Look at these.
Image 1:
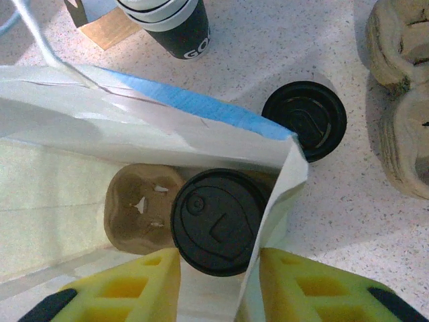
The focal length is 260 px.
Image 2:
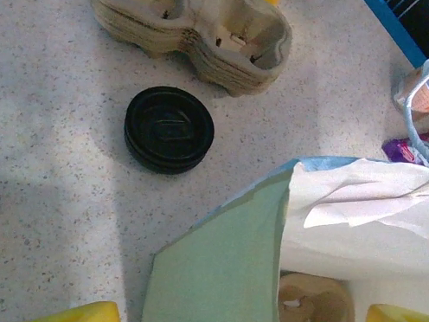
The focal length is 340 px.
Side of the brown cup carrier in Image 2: right.
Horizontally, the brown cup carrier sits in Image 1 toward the left.
